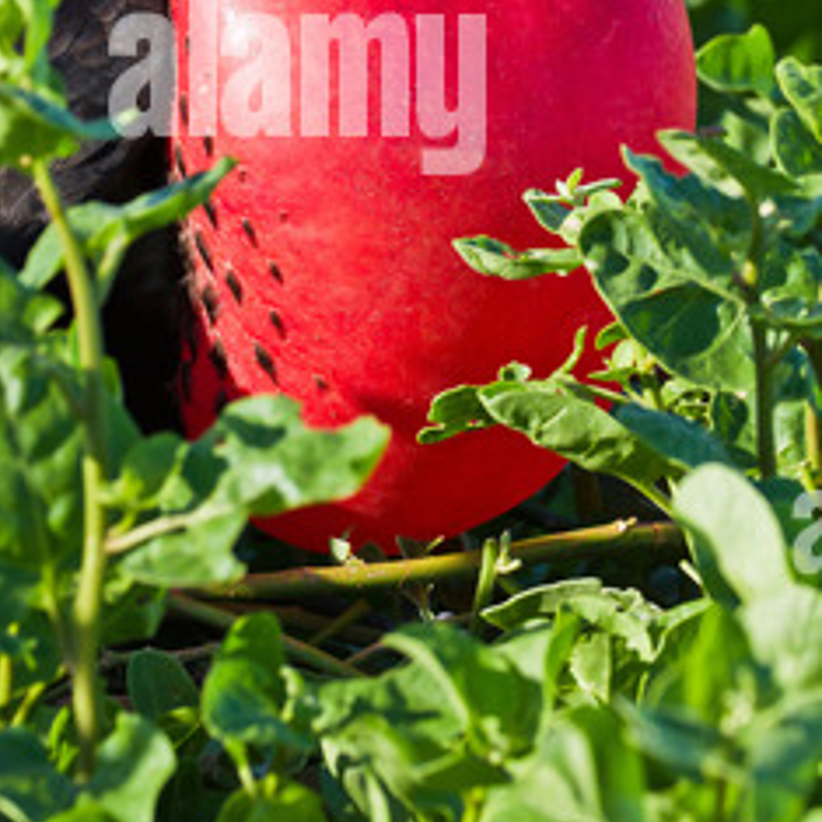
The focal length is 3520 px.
Prompt: I want to know how far the plant stem at pixel x=96, y=491 is from the camera. Use cm. Just the number.
Response: 101

Prompt: Where along the depth axis is the green leaf at pixel x=592, y=788, counting from the camera? Use cm. Just the number.
Response: 95

Prompt: How far away from the viewer does the twig at pixel x=445, y=564 sit? Use cm. Just the number.
Response: 127

